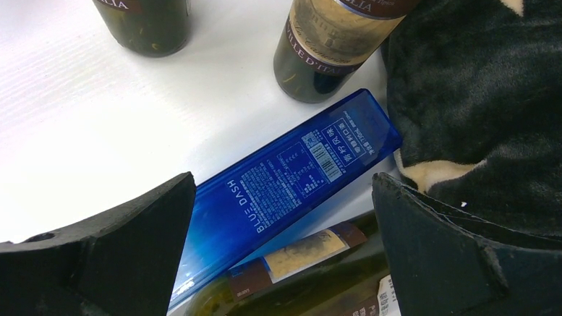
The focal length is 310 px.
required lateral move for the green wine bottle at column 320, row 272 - right
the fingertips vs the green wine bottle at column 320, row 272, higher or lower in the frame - higher
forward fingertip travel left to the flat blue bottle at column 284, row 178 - 43 mm
